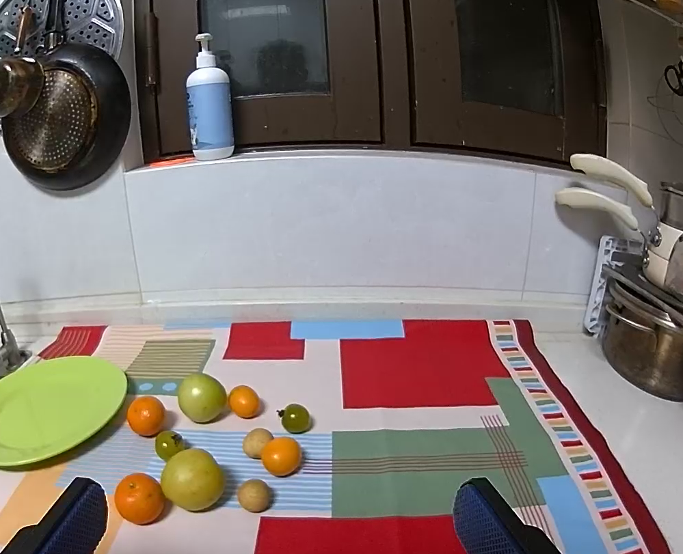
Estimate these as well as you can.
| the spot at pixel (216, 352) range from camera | 542mm |
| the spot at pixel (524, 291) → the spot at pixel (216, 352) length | 474mm |
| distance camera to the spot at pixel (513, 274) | 619mm |
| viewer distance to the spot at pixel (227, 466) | 340mm |
